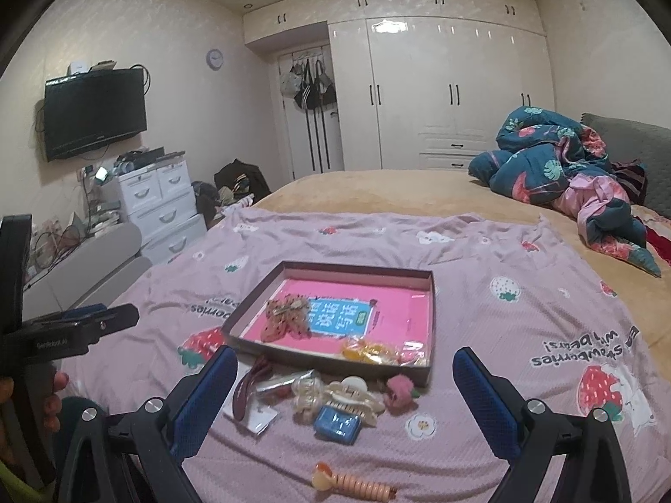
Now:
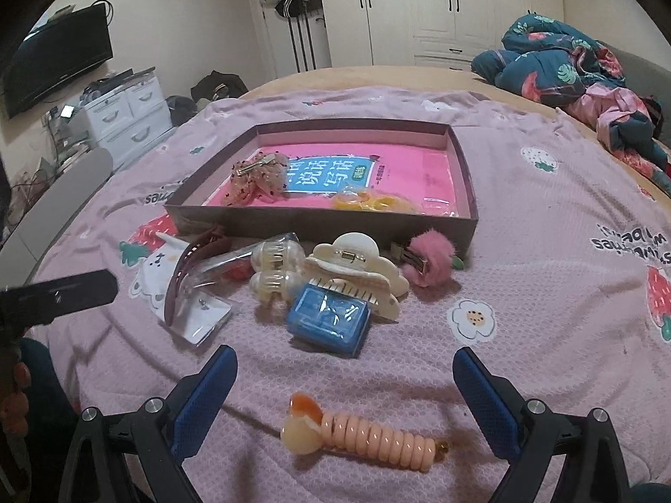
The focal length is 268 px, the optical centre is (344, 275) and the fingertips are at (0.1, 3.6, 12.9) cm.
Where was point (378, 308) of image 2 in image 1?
[365, 419]
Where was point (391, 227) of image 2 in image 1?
[377, 370]
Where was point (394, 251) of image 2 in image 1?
[378, 384]
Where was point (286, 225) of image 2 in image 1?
[311, 361]
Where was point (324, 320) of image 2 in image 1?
[335, 425]
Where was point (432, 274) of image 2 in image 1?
[398, 401]
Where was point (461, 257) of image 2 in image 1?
[421, 387]
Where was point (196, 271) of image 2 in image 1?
[254, 389]
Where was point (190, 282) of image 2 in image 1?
[249, 394]
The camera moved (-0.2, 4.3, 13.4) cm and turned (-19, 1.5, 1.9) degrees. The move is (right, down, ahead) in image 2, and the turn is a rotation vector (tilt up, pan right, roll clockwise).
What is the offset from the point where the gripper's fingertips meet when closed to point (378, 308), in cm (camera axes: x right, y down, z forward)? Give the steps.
Match in image 1: (365, 419)
Lens distortion: too large to triangulate
Depth by eye ~ 16.2 cm
Right of the camera = (x - centre x) * depth / focal length = (378 - 344) * 16.2 / 268 = 2.1 cm
Down from the camera = (y - centre y) * depth / focal length = (308 - 275) * 16.2 / 268 = 2.0 cm
Offset = (right, down, depth) - fingertips = (2.1, 2.0, 16.2) - (0.1, 3.6, 12.9) = (2.0, -1.6, 3.3) cm
Between the fingers? no
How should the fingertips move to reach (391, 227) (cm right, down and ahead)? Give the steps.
Match in image 1: (377, 370)
Lens distortion: too large to triangulate
Depth by eye ~ 19.1 cm
Right of the camera = (x - centre x) * depth / focal length = (391 - 344) * 19.1 / 268 = 3.3 cm
Down from the camera = (y - centre y) * depth / focal length = (227 - 275) * 19.1 / 268 = -3.4 cm
Offset = (right, down, depth) - fingertips = (3.3, -3.4, 19.1) - (0.1, 3.6, 12.9) = (3.2, -7.0, 6.2) cm
Between the fingers? no
